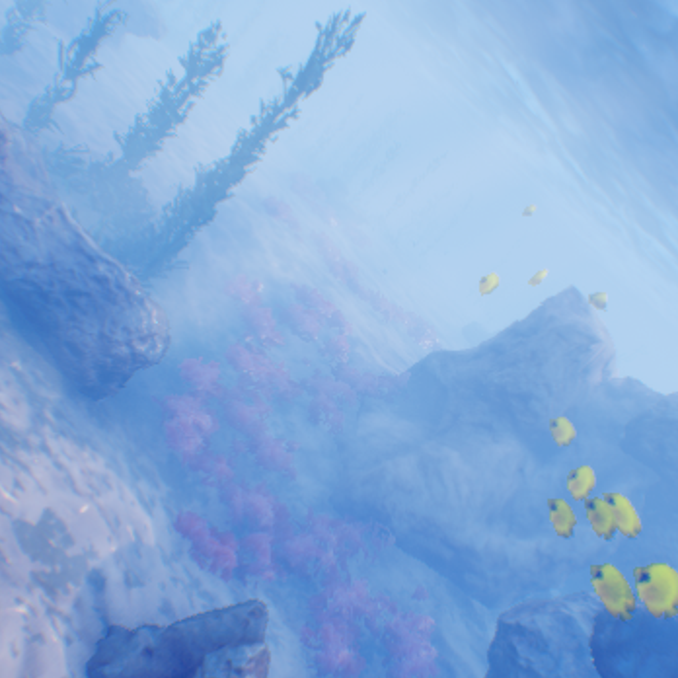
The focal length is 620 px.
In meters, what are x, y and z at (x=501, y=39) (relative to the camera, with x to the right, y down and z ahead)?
(7.69, -13.73, 28.81)

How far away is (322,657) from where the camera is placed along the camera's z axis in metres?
12.3

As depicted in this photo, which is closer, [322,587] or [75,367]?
[75,367]

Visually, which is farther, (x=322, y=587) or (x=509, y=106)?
(x=509, y=106)

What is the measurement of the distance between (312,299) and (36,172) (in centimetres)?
1102

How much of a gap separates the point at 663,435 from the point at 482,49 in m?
25.1

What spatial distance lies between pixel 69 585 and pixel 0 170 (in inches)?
317

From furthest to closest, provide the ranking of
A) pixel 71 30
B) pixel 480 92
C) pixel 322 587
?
pixel 480 92
pixel 71 30
pixel 322 587

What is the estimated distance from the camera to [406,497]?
16.3 m

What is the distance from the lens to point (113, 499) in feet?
35.1

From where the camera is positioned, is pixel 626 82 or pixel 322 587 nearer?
pixel 322 587

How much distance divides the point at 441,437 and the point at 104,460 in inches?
374

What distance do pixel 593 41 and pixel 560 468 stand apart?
13.6m

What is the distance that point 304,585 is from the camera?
14401mm

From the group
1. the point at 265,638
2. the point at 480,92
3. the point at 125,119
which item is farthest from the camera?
the point at 480,92

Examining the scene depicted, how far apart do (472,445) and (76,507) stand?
35.3 ft

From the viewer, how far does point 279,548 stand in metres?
15.0

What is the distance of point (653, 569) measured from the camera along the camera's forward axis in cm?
688

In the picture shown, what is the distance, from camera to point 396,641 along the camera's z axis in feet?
44.2

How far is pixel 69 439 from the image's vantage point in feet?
34.8

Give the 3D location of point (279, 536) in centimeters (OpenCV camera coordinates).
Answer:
(-133, 476, 1491)

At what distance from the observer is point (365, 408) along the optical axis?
64.9 ft

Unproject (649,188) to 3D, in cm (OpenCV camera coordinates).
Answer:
(1435, -686, 2748)
